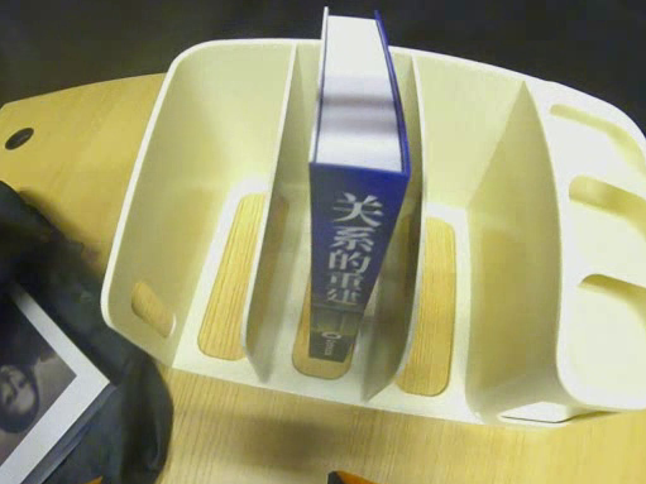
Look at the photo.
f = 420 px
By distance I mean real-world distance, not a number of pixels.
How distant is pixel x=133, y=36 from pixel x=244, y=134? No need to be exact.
Straight line: 0.29 m.
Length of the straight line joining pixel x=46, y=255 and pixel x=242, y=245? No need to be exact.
Somewhere around 0.19 m.
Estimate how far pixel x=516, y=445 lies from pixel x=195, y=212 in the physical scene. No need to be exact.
My estimate is 0.34 m.
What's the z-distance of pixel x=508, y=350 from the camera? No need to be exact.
Around 0.24 m.
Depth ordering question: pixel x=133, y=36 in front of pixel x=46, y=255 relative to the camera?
no
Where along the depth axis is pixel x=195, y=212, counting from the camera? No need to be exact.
It's about 0.33 m away.
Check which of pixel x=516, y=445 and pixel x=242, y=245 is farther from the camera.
Pixel x=242, y=245 is further away.
